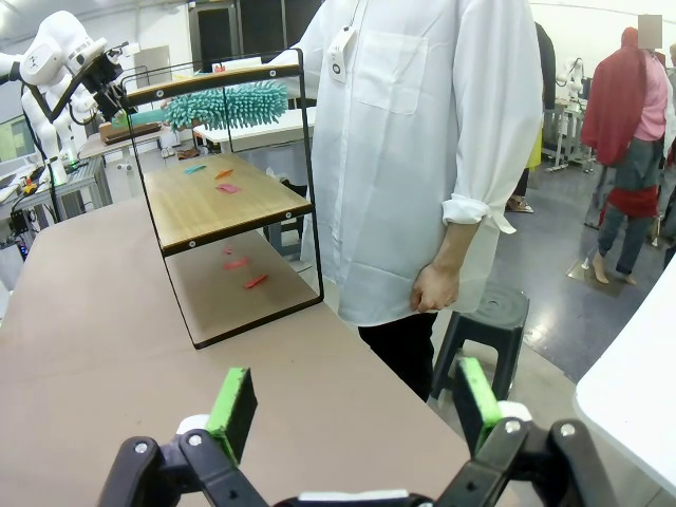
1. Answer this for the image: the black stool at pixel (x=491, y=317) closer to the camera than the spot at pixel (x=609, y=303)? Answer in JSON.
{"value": true}
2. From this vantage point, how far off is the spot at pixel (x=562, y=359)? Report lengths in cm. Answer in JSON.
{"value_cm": 141.9}
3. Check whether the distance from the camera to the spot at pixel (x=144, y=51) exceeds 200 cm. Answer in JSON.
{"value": true}
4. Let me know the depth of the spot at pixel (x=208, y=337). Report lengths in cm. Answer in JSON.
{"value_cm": 51.8}
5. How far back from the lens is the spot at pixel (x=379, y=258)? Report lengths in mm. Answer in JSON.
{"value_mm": 706}
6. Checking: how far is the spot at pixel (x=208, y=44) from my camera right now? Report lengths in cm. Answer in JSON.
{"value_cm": 539.7}
